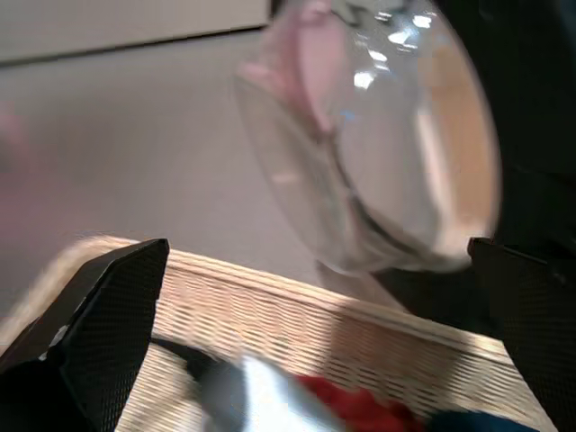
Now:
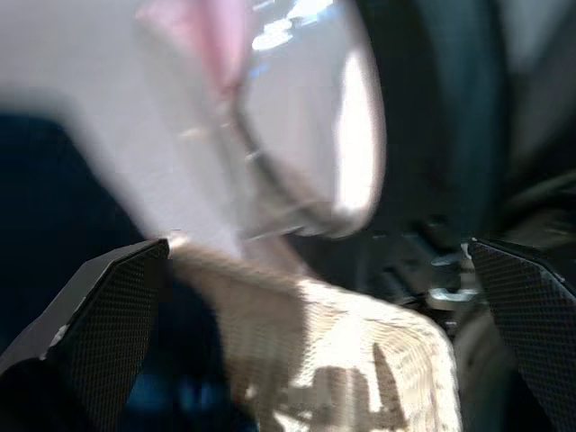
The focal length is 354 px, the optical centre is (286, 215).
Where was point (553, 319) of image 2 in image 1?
on the gripper
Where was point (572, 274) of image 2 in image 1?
on the gripper
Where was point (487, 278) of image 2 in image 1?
on the gripper
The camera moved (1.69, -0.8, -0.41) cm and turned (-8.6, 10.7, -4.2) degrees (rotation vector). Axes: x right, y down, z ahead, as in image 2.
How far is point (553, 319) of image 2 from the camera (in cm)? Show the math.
In image 1: it moves with the camera, so can't triangulate
Estimated depth: about 7.4 cm
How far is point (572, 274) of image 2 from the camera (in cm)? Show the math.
In image 1: it moves with the camera, so can't triangulate
Estimated depth: about 7.4 cm
